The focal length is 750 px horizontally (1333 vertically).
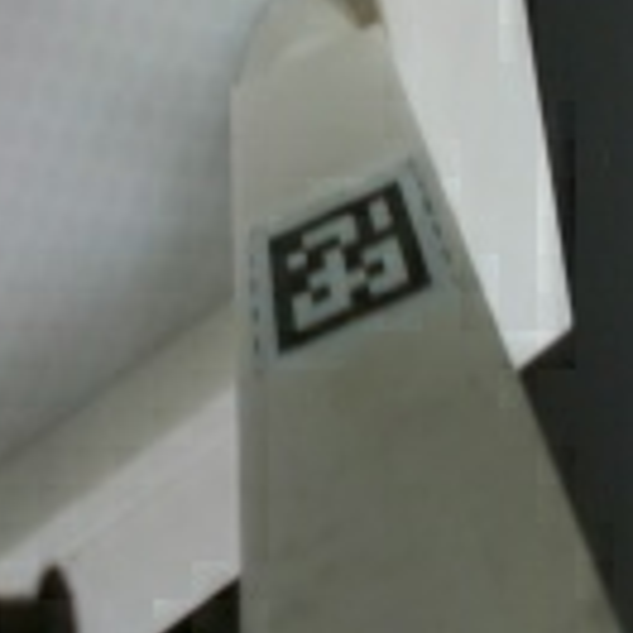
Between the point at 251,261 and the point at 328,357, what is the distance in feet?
0.075

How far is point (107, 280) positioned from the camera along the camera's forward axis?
0.191 meters

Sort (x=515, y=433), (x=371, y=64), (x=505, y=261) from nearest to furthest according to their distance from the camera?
(x=515, y=433) < (x=371, y=64) < (x=505, y=261)

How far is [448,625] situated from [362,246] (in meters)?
0.044

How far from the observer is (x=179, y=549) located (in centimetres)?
18.1

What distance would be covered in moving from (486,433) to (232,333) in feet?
0.370

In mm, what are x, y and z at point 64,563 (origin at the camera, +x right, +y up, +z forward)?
(-59, -32, 179)

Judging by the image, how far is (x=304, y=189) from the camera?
0.400ft

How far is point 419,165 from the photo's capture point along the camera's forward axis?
117 millimetres

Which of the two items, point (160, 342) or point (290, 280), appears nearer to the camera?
point (290, 280)

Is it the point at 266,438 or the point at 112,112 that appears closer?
the point at 266,438

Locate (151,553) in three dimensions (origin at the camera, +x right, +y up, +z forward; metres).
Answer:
(-0.039, -0.031, 0.181)

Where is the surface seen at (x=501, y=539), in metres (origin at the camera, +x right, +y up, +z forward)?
(0.017, -0.012, 0.072)

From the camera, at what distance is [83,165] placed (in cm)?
18.3

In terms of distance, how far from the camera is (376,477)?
82mm

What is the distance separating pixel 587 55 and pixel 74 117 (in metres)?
0.128

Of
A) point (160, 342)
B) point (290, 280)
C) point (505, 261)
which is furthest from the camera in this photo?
point (160, 342)

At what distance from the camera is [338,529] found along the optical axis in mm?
79

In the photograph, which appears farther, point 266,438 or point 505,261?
point 505,261

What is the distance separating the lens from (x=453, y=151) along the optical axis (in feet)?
0.532

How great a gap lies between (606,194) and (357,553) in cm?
14.9

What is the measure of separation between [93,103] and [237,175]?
63 mm

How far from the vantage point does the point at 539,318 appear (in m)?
0.176
